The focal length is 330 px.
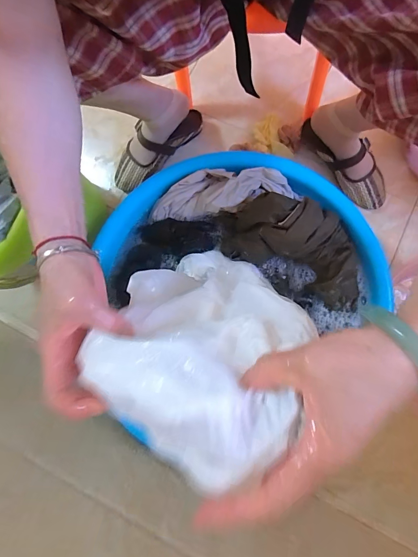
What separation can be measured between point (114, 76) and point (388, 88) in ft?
1.141

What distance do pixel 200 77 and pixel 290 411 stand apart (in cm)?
74.4

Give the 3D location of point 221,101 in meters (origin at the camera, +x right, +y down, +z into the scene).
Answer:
(0.031, -0.421, 0.732)

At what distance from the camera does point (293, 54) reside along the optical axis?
0.708 meters

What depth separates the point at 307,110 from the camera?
0.654m

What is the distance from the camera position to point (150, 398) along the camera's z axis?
0.819ft

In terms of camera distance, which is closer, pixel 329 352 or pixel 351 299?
pixel 329 352

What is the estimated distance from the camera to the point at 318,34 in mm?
437

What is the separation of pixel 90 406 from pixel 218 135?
646 millimetres

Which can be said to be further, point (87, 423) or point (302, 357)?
point (87, 423)

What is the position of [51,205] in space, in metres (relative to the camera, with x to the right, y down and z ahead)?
(-0.142, -0.068, 0.304)

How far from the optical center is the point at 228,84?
2.362ft

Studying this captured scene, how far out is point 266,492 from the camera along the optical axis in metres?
0.204

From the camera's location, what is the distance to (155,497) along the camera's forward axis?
47.0 centimetres

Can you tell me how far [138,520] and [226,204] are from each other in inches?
16.53

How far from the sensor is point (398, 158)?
0.688 metres

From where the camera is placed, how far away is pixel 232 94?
725 millimetres

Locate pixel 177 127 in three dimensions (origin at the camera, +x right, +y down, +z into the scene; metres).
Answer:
(-0.067, -0.329, 0.679)

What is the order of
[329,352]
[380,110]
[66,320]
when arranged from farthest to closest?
[380,110] → [66,320] → [329,352]

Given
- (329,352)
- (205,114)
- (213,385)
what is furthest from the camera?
(205,114)

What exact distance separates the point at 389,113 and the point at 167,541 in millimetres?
563

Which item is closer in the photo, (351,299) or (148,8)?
(148,8)

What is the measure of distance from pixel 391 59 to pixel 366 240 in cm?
26.7
